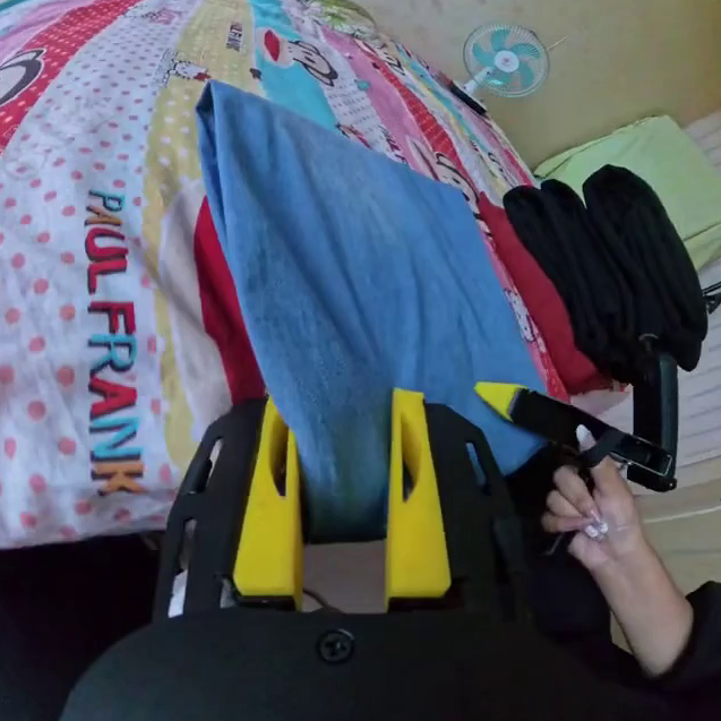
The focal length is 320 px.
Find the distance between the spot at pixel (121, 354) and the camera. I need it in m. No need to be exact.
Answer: 0.10
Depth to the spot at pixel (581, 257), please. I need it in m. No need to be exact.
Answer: 0.35
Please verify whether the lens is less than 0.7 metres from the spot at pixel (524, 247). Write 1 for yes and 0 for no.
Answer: 1
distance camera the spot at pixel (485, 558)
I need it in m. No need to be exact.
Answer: 0.06
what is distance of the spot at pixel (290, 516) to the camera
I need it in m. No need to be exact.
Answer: 0.07
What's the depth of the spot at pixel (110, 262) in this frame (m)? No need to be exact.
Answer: 0.11
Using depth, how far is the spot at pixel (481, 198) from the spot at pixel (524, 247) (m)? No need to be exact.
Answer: 0.11
